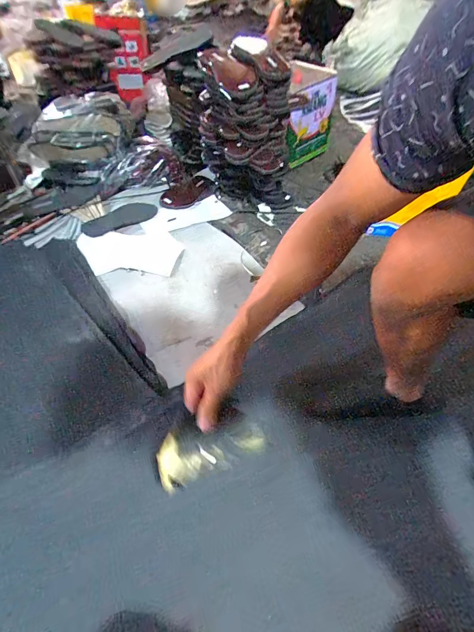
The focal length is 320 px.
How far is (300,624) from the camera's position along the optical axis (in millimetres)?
472

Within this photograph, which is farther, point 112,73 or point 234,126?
point 112,73

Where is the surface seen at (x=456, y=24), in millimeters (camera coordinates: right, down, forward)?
(129, -172, 191)

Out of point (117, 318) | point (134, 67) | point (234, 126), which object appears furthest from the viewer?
point (134, 67)

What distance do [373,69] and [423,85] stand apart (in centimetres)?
157.5

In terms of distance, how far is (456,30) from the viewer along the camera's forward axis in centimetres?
19.1

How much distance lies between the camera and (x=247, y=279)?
848mm

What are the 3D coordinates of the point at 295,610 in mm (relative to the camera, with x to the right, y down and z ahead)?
(87, 440, 485)

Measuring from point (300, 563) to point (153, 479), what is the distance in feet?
0.912

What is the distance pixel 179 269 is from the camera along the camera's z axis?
86.0 cm

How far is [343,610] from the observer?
486 mm

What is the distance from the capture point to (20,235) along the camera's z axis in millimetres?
969

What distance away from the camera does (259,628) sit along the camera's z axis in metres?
0.467

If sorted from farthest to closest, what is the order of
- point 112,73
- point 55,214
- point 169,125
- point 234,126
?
point 112,73
point 169,125
point 55,214
point 234,126

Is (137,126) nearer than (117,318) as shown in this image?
No

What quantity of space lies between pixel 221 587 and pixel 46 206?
107.8cm

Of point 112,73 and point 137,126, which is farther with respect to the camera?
point 112,73

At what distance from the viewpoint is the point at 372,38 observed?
1.364m

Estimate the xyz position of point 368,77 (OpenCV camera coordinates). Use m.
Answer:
(0.576, -1.044, 1.420)

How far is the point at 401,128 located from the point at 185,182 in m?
0.985

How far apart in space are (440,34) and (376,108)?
1473mm

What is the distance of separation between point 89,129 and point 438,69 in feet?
3.667

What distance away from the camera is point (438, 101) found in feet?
0.697
